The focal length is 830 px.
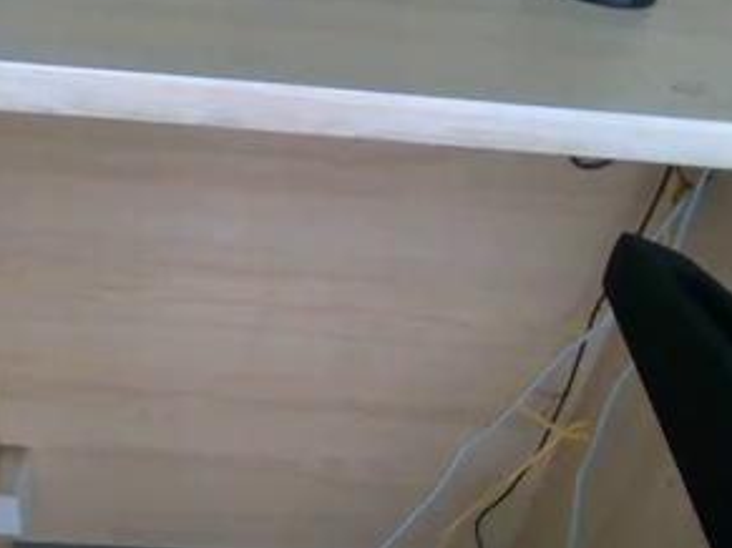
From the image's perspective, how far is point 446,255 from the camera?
87.4cm

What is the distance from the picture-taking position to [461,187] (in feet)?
2.716

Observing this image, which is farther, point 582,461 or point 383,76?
point 582,461

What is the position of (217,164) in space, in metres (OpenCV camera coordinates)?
(-0.146, -0.105, 0.767)

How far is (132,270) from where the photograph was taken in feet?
2.700

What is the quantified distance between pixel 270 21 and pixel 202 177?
45.8 cm

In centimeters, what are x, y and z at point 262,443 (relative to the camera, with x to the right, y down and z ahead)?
(-13.5, 21.4, 101.1)

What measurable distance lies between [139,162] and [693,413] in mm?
697

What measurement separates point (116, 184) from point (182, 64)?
1.649 ft

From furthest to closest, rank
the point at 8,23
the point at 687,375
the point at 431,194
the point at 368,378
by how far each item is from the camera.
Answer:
the point at 368,378 > the point at 431,194 > the point at 8,23 > the point at 687,375

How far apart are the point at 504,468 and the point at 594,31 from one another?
31.24 inches

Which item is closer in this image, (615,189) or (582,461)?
(615,189)

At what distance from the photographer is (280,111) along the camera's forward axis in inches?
11.43

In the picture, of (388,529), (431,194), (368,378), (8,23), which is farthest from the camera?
(388,529)

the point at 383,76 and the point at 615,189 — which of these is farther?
the point at 615,189

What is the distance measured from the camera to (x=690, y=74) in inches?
13.87

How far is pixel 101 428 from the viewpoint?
3.137 feet

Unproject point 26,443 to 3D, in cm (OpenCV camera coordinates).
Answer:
(-42.5, 21.2, 95.4)

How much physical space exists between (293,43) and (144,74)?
0.065 metres

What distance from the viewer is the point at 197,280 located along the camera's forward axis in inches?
33.27

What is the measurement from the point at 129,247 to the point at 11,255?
0.123m

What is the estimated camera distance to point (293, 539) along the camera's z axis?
3.731ft

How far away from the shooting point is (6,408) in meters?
0.913
